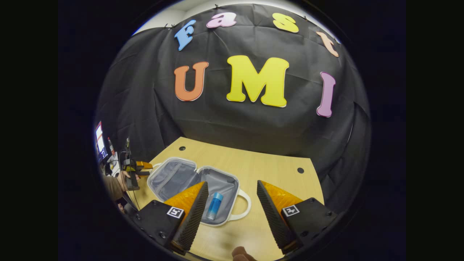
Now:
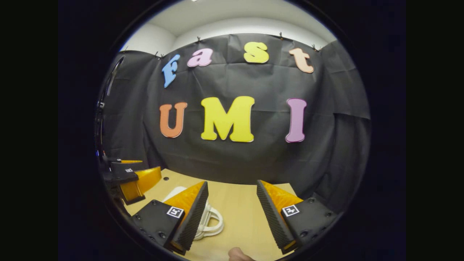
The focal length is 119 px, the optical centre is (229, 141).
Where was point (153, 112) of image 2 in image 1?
[166, 77]
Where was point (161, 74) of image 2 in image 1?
[174, 39]
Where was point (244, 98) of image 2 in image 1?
[278, 60]
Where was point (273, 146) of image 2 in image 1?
[305, 115]
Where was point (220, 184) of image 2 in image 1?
[244, 153]
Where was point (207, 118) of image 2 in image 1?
[234, 77]
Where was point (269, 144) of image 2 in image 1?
[301, 112]
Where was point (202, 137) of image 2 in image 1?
[228, 98]
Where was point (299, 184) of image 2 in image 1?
[320, 161]
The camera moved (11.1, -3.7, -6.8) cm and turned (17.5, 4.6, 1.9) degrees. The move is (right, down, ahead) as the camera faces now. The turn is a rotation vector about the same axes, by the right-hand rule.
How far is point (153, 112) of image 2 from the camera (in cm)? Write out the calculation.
In image 1: (166, 77)
Lens distortion: too large to triangulate
Depth by eye ≈ 91.9 cm
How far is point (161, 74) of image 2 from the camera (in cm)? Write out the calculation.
In image 1: (174, 39)
Lens distortion: too large to triangulate
Depth by eye ≈ 84.8 cm
